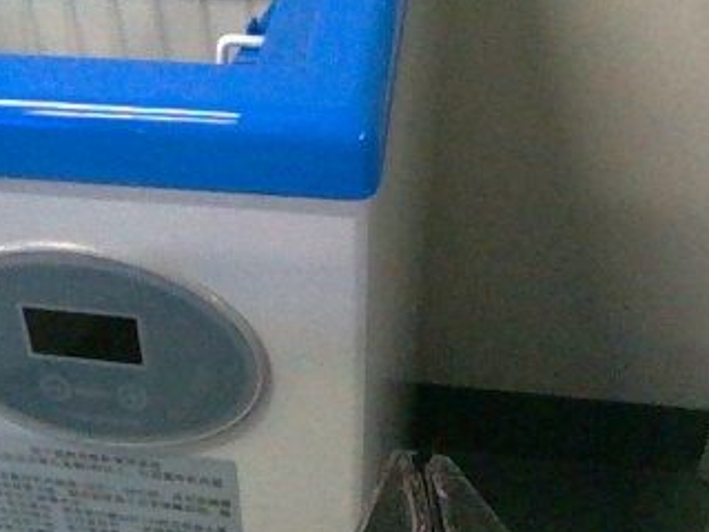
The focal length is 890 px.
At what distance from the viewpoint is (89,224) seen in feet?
0.808

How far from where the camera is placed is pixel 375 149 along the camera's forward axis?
0.224 metres

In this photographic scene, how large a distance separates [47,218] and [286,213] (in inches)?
2.74

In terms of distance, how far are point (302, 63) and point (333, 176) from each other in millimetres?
34

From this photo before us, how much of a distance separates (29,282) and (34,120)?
2.10 inches

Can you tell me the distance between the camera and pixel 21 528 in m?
0.331

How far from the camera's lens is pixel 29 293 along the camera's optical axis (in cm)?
26.3

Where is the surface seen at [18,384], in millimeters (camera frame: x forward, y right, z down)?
(284, -109, 39)

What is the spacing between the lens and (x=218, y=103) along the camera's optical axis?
0.225 metres

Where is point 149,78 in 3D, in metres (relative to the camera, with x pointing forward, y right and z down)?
(0.235, -0.054, -0.050)

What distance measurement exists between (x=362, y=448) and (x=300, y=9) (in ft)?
0.450

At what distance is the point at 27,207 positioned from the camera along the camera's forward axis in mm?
246

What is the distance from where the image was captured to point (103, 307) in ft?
0.856

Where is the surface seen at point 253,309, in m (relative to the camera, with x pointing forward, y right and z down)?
(0.254, -0.029, 0.012)

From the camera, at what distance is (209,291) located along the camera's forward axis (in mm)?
252

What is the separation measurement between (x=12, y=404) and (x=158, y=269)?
0.084m

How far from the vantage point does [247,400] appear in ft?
0.891

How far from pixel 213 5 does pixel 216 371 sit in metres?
0.566
